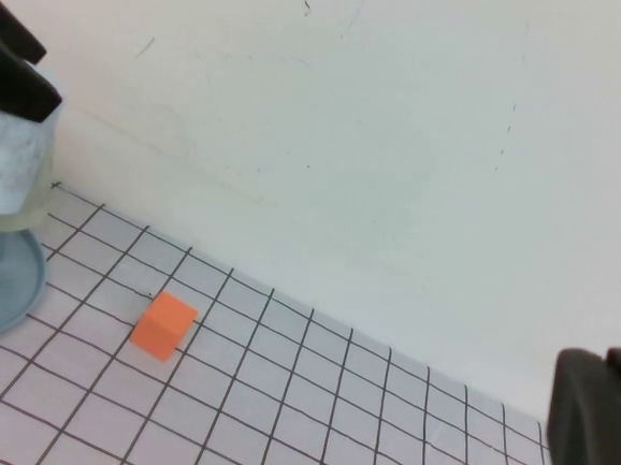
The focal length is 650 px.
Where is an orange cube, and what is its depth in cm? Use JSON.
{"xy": [161, 328], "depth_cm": 45.2}
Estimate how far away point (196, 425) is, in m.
0.441
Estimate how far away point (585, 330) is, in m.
0.569
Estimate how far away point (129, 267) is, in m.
0.513
